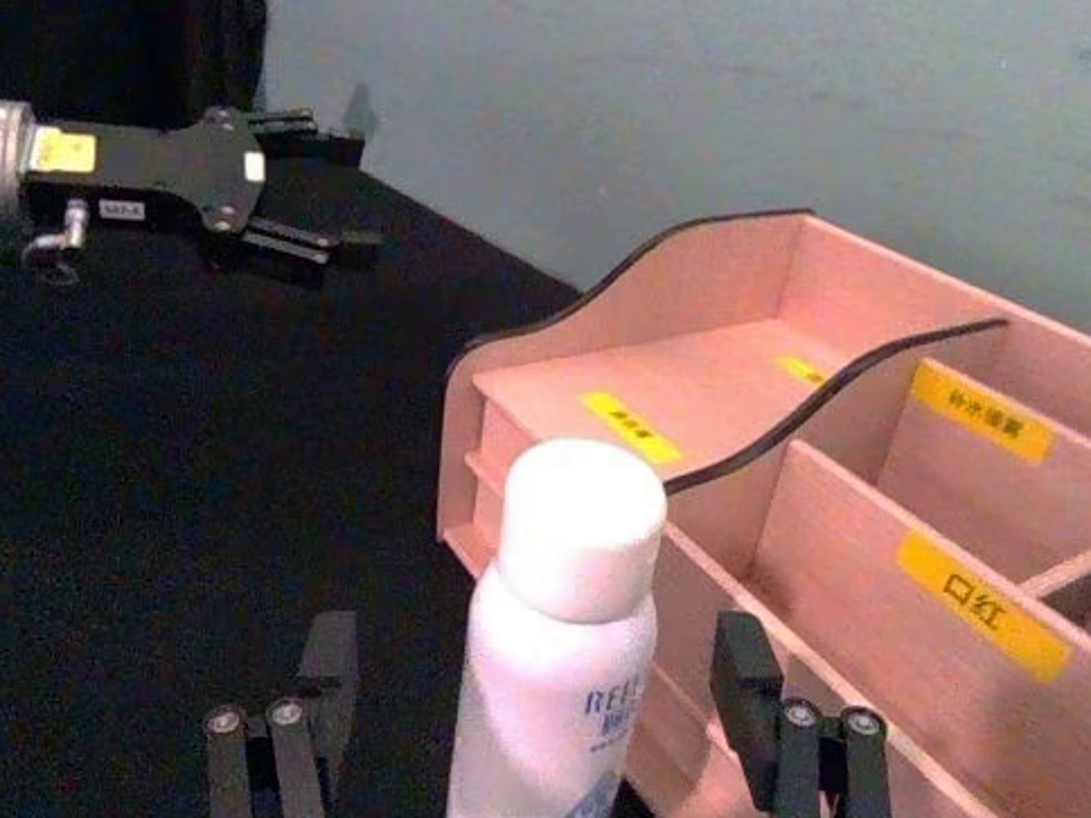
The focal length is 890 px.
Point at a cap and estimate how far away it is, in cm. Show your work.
Location: (582, 514)
Opposite edges: (572, 621), (591, 439)
Apparent size = sqrt((591 - 572)^2 + (621 - 439)^2) = 183 px
Real size ≈ 4.0 cm
Depth = focal length * real size / apparent size = 890 * 4.0 / 183 = 19.5 cm
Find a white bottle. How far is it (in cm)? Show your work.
Location: (562, 607)
Opposite edges: (470, 627), (651, 649)
Apparent size = sqrt((651 - 470)^2 + (649 - 627)^2) = 182 px
Real size ≈ 4.0 cm
Depth = focal length * real size / apparent size = 890 * 4.0 / 182 = 19.6 cm
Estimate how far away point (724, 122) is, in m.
0.527
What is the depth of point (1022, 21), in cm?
38.8
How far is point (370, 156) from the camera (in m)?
0.865
